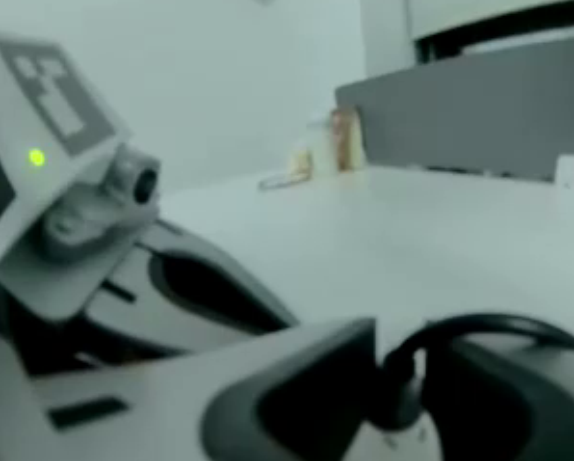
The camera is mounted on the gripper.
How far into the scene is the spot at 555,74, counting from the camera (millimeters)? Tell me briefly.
The spot at 555,74 sits about 274 mm away.
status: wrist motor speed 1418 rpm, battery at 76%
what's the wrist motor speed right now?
1418 rpm
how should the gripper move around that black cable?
slowly, without snagging or tugging it
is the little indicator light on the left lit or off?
it's lit
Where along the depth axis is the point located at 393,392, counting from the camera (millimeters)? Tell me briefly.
Somewhere near 112 mm.
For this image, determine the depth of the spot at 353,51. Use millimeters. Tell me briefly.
Maybe 825 mm.
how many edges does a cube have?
a cube has 12 edges.
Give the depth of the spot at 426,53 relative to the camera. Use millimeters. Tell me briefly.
Somewhere near 814 mm.
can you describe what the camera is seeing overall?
it's a blurry view across a pale tabletop with a white wall and a grey panel behind it. a few small items sit together at the far end, while grey and black robot-like parts fill the left and bottom of the frame. a black cable also curves in at the lower right.
